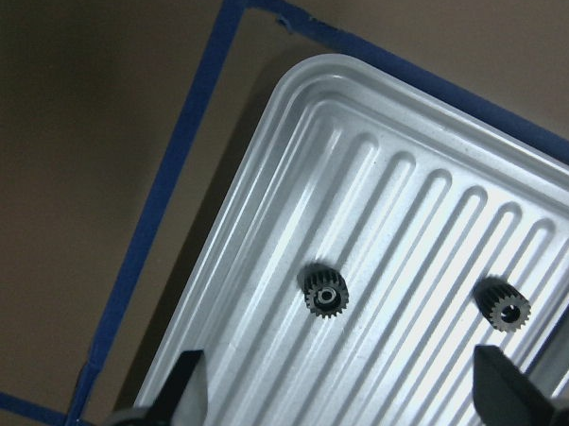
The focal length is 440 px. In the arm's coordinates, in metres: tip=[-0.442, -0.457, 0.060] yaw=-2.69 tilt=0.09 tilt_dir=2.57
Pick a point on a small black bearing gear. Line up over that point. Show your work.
Small black bearing gear: at (326, 294)
Spot straight below the gripper: (323, 295)
Gap right in the image ≈ 0.002 m
Gap up in the image ≈ -0.001 m
Image right, in the arm's axes = (cos(yaw), sin(yaw)) = (cos(-2.69), sin(-2.69)) = (-0.900, -0.436)
Image up, in the arm's axes = (-sin(yaw), cos(yaw)) = (0.436, -0.900)
Move = gap right × image right + gap up × image up = 0.002 × (-0.900, -0.436) + (-0.001) × (0.436, -0.900) = (-0.002, 0.000) m
New position = tip + move = (-0.442, -0.457) + (-0.002, 0.000) = (-0.444, -0.457) m
Distance to move = √((-0.002)² + 0.000²) = 0.002 m
Lined up already (within 0.02 m)? 0.002 < 0.02, so yes
